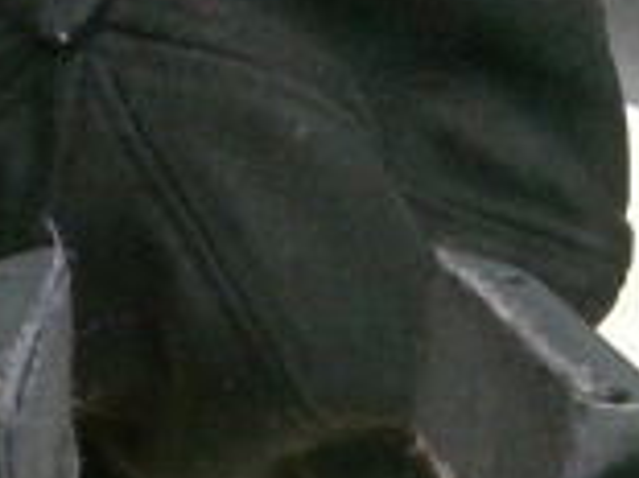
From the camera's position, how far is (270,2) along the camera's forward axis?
17.5 cm

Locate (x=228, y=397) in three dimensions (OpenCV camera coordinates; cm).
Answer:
(-1.9, 3.3, 18.3)

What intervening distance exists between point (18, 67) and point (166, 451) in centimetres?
9.2

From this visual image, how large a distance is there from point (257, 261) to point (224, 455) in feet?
0.164

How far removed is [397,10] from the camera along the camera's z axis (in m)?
0.188

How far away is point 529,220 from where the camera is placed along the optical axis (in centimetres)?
21.9

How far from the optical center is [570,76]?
0.213 m

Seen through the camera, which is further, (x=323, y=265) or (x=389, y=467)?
(x=389, y=467)

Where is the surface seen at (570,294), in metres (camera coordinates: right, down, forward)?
(0.058, 0.013, 0.224)

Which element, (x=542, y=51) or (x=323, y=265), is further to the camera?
(x=542, y=51)

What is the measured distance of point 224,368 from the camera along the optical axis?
0.589 feet

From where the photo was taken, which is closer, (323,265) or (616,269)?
(323,265)

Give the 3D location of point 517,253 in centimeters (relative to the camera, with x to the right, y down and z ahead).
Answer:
(4.5, 0.4, 21.9)

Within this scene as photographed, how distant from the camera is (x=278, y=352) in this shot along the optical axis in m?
0.177

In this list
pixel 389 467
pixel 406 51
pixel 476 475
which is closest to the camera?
pixel 476 475

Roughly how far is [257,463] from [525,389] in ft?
0.408

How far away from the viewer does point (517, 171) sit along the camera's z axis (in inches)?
8.45

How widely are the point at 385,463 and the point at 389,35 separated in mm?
98

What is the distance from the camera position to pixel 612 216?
0.227 metres

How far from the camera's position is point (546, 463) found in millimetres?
80

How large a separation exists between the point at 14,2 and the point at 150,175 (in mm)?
50

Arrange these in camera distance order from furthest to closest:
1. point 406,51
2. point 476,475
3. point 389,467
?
point 389,467
point 406,51
point 476,475

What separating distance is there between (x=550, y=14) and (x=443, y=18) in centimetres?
2.7
